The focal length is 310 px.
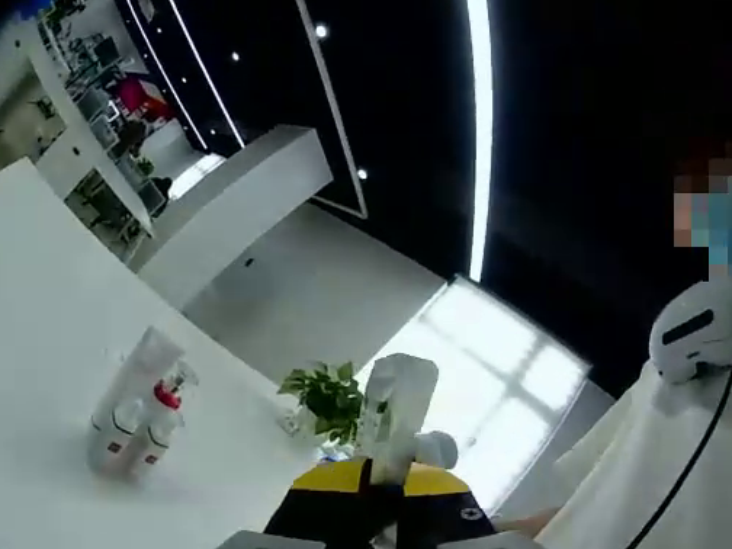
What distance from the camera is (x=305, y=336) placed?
2.965 m

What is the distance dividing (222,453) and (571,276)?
2.629m

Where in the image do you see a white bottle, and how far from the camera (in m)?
[400,413], 0.086 m

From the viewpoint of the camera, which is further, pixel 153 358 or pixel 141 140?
pixel 141 140

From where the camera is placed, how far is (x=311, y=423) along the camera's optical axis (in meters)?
1.080

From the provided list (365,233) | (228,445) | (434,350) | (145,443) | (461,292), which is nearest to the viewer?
(145,443)

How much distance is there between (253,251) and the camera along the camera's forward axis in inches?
148.45

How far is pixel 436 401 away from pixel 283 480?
202.6 cm

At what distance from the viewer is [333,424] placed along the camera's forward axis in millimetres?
1059

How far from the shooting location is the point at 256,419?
35.14 inches

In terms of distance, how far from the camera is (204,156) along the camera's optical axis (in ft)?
17.657

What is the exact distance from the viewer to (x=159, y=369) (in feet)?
0.918

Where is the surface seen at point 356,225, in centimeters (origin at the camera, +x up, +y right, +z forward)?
(60.8, -11.8, 380.5)

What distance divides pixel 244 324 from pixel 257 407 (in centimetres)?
230.8

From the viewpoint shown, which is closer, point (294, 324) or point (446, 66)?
point (446, 66)

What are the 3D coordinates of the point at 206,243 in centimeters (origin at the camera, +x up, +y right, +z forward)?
(33.4, -148.5, 260.5)

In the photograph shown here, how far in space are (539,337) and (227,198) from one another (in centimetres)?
321.9

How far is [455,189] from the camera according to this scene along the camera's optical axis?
258.3cm

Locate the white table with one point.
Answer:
[0, 372]
